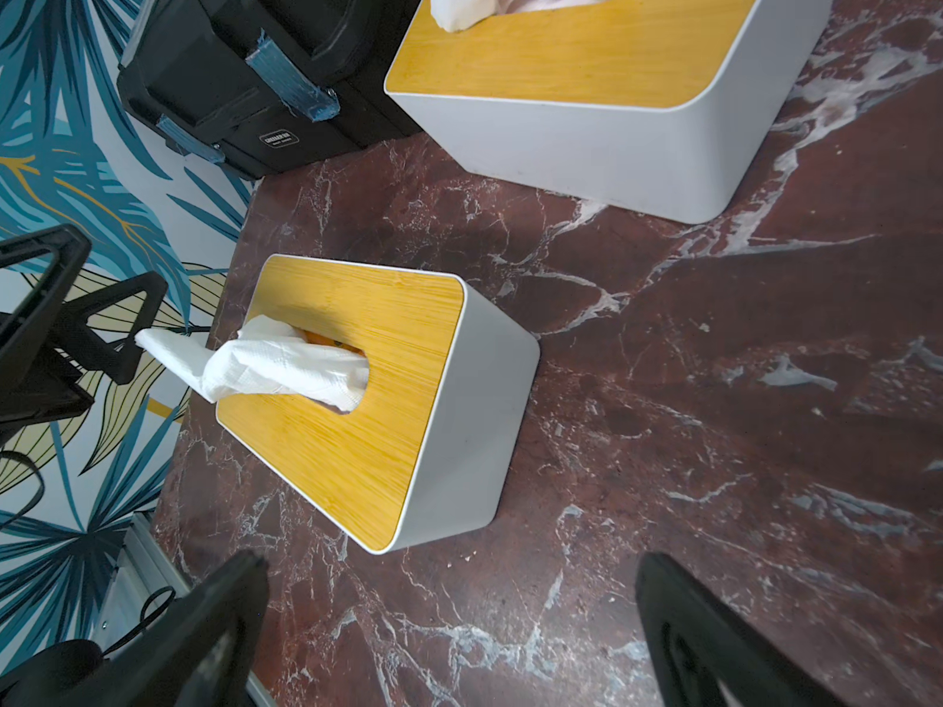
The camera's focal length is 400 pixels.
- Along the gripper's pointing direction, would the tissue paper at (269, 362) lie beyond a 17 centimetres advance? (Y/N)
- N
- In the hand cam, gripper up or down to aim squarely at the yellow lid at (615, 52)? Reply in plain English.
- Judging by the wrist camera, the tool tip reaches alignment with the yellow lid at (615, 52) by moving up.
- can u tell if the tissue paper at (269, 362) is left or right of gripper
Reply in plain English.
- For alignment with the tissue paper at (269, 362), the direction of travel is left.
- Looking at the gripper, is the yellow lid at (615, 52) off to its left or its right? Reply in plain English.
- To bring the tool in line with the yellow lid at (615, 52), nudge it right.
- what's the forward distance to the yellow lid at (615, 52) from the fingertips along the gripper's pointing direction
Measure in cm. Reply in plain English.
- The axial distance from the jaws to the yellow lid at (615, 52) is 13.9 centimetres.
